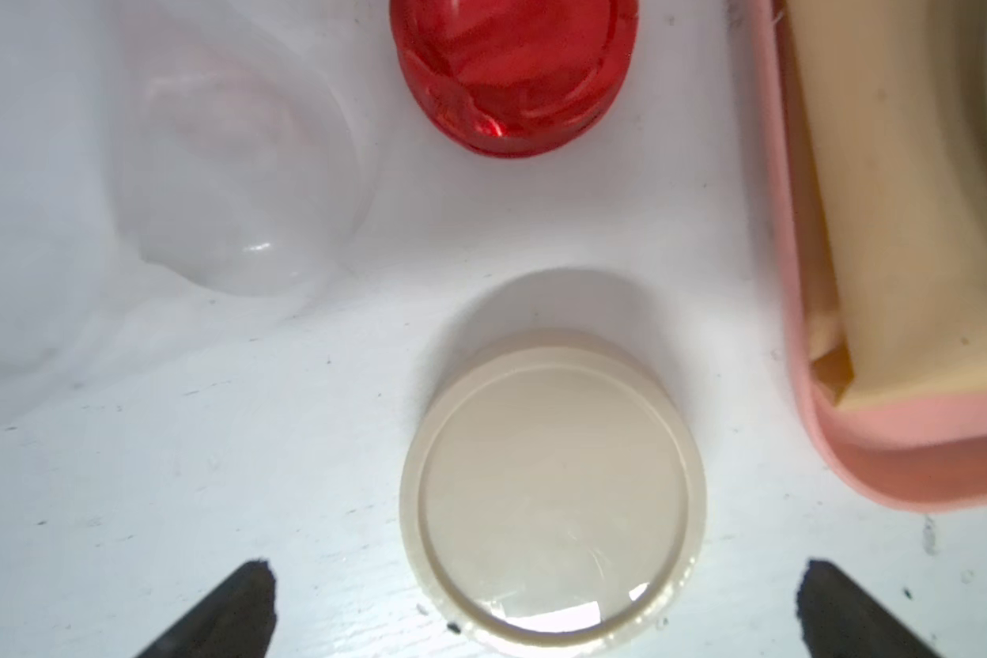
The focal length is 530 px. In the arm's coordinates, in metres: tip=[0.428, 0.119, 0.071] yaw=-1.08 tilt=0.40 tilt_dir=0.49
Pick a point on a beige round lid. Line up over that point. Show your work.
Beige round lid: at (554, 470)
Going straight down, the gripper lands at: (535, 476)
Error right in the image ≈ 0.005 m
Error up in the image ≈ 0.002 m
Image right, in the arm's axes = (cos(yaw), sin(yaw)) = (cos(-1.08), sin(-1.08)) = (0.471, -0.882)
Image up, in the arm's axes = (-sin(yaw), cos(yaw)) = (0.882, 0.471)
Move = error right · image right + error up · image up = 0.005 · (0.471, -0.882) + 0.002 · (0.882, 0.471) = (0.004, -0.003) m
Goal = tip + move = (0.428, 0.119) + (0.004, -0.003) = (0.432, 0.116) m
Length of the move = √(0.004² + (-0.003)²) = 0.005 m
Already lined up (within 0.02 m)? 0.005 < 0.02, so yes
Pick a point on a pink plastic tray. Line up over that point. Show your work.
Pink plastic tray: at (985, 447)
Going straight down, the gripper lands at: (535, 476)
Error right in the image ≈ 0.128 m
Error up in the image ≈ 0.005 m
Image right, in the arm's axes = (cos(yaw), sin(yaw)) = (cos(-1.08), sin(-1.08)) = (0.471, -0.882)
Image up, in the arm's axes = (-sin(yaw), cos(yaw)) = (0.882, 0.471)
Move = error right · image right + error up · image up = 0.128 · (0.471, -0.882) + 0.005 · (0.882, 0.471) = (0.065, -0.111) m
Goal = tip + move = (0.428, 0.119) + (0.065, -0.111) = (0.493, 0.008) m
Length of the move = √(0.065² + (-0.111)²) = 0.129 m
Already lined up (within 0.02 m)? 0.129 ≥ 0.02, so no
